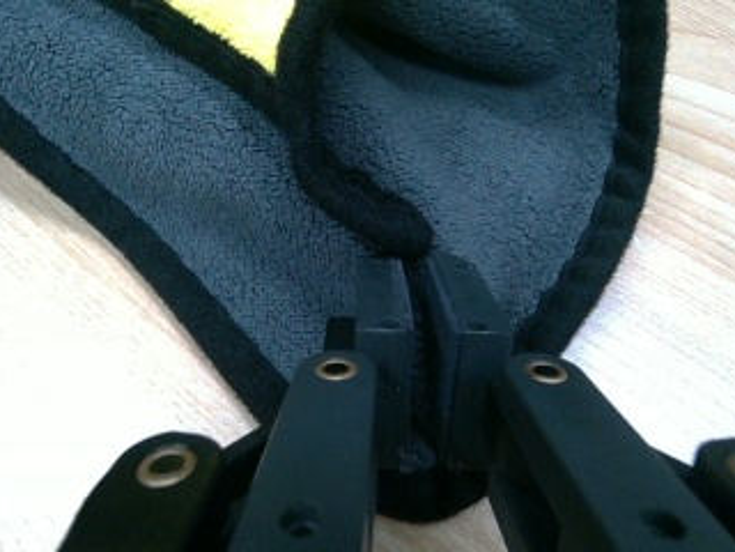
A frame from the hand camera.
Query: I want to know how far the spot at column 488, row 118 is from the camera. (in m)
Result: About 0.127 m.
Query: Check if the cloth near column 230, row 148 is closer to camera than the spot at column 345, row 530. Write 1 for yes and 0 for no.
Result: 0
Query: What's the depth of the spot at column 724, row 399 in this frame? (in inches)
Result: About 4.2 in.
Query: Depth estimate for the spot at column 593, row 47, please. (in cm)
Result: About 12.7 cm.
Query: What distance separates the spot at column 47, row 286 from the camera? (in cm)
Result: About 11.9 cm.
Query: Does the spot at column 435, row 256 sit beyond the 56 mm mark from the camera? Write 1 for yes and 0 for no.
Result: 1
